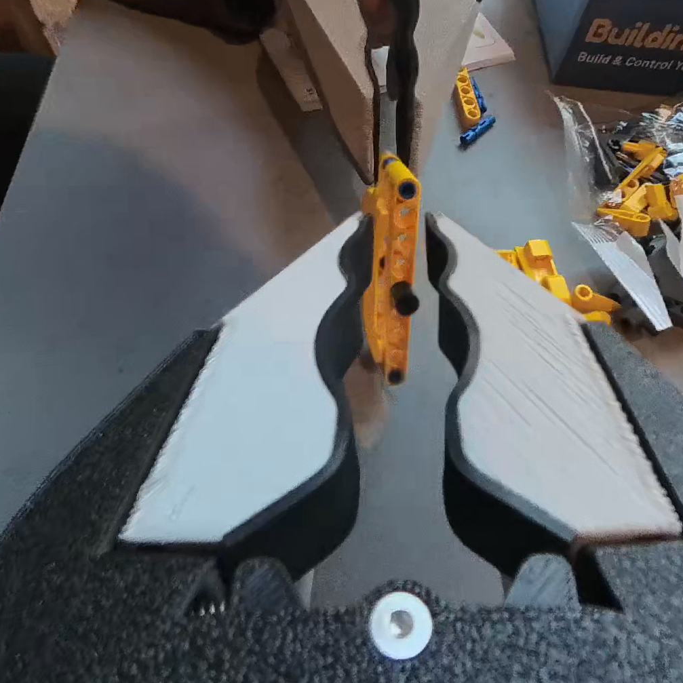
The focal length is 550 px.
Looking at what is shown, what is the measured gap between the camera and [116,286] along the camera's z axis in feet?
0.70

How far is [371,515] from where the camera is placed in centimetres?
18.4

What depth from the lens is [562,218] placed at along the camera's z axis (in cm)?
23.4

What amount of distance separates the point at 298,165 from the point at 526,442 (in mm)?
196

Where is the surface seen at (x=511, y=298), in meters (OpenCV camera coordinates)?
(0.033, -0.008, 0.100)

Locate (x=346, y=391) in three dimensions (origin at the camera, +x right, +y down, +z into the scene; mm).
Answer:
(3, 17, 200)

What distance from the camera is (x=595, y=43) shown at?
0.24 meters

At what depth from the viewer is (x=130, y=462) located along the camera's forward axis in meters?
0.08

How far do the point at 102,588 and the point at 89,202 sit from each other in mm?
198

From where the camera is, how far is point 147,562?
0.220 ft

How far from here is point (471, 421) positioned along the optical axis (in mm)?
78

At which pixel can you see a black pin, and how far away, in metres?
(402, 302), 0.139 metres

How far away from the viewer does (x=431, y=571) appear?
6.98 inches
